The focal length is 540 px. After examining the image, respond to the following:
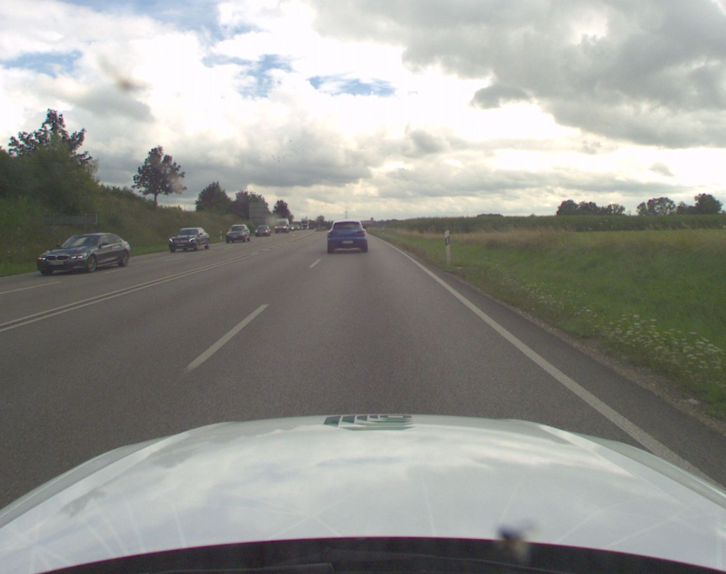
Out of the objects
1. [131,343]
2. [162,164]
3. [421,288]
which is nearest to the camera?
[131,343]

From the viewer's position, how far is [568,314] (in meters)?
8.29

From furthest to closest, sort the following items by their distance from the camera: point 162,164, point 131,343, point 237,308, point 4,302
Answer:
1. point 162,164
2. point 4,302
3. point 237,308
4. point 131,343

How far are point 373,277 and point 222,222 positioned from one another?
6900 cm

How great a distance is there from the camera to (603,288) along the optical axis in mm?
10478

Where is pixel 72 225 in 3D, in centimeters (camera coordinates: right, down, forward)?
(-1613, -338, 2943)

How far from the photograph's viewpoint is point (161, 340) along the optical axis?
703cm

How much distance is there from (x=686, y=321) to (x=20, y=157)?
3477 cm

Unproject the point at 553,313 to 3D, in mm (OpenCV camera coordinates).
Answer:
(2804, 363, 8054)

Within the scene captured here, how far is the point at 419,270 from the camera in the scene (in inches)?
591

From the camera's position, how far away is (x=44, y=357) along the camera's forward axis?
6.49m

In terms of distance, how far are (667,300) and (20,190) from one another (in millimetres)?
34028

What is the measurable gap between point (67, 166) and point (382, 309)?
32588mm

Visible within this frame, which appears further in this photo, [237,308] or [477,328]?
[237,308]

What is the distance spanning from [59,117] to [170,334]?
3624cm

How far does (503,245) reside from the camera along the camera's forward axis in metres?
21.4

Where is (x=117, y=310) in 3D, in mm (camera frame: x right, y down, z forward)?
(-4513, 392, 9984)

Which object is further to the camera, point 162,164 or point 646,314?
point 162,164

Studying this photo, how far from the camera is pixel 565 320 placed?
7.67 meters

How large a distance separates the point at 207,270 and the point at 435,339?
13.2 metres

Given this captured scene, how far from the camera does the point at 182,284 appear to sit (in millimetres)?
13900

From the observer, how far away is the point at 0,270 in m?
22.8

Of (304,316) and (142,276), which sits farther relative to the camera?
(142,276)
